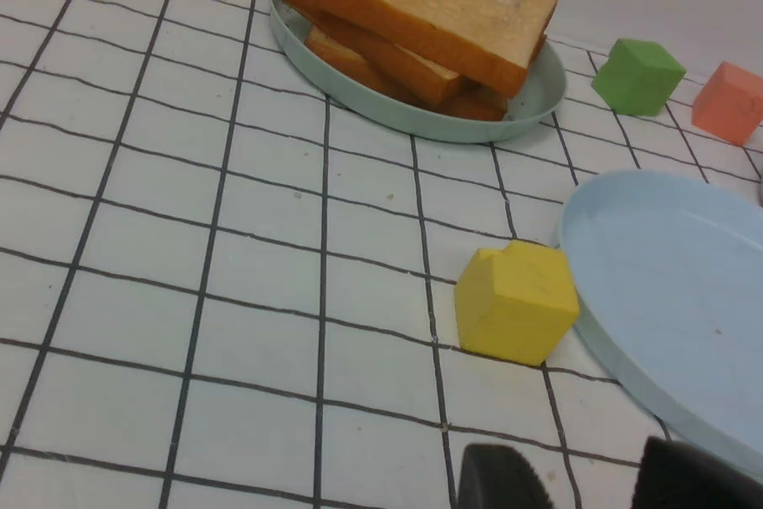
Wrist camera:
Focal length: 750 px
Seen from the camera, the checked tablecloth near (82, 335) lies at a depth of twenty-seven centimetres.
A grasp on the yellow block requires a jaw opening of about six centimetres.
Relative to the camera, the yellow block sits at a depth of thirty centimetres.
